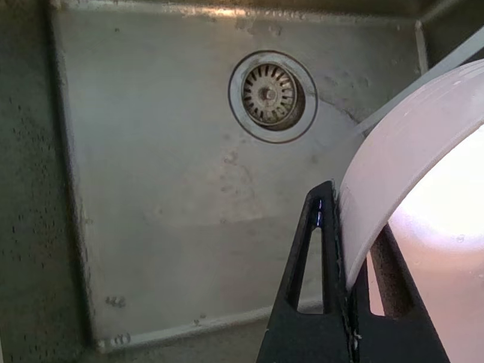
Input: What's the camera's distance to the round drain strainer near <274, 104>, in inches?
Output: 19.9 in
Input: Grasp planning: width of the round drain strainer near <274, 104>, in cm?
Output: 11.7 cm
